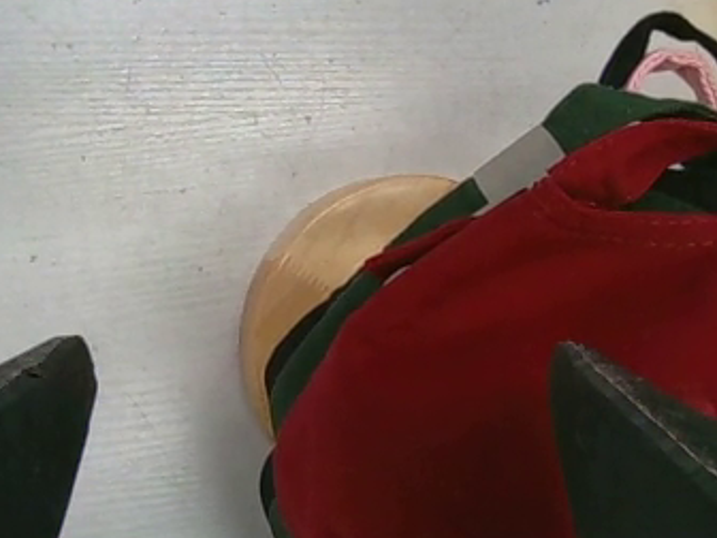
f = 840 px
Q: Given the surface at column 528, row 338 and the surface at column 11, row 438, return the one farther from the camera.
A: The surface at column 528, row 338.
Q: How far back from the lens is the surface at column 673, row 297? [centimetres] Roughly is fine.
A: 16cm.
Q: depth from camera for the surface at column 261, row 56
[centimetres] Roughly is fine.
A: 37cm.
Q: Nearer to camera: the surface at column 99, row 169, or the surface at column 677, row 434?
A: The surface at column 677, row 434.
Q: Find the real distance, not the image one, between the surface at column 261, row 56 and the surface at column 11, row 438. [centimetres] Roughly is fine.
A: 28cm.
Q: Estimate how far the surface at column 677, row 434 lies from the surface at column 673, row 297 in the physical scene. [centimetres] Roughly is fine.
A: 7cm.
